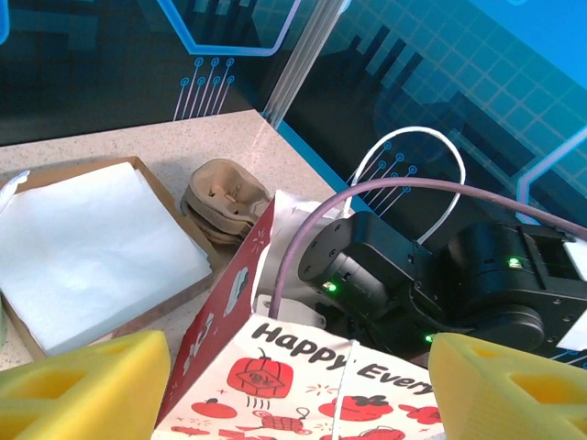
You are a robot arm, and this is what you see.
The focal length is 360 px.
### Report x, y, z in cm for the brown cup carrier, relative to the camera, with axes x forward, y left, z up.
(46.8, 8.9, 0.8)

